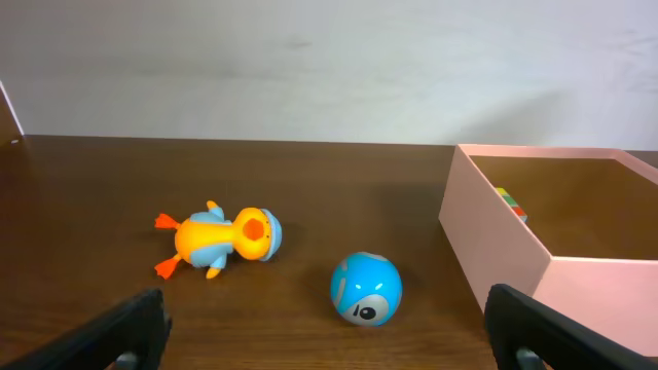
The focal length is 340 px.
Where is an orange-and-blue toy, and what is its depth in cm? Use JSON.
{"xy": [209, 235], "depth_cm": 31.2}
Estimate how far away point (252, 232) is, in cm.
31.9
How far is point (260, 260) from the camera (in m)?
0.334
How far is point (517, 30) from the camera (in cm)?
53.0
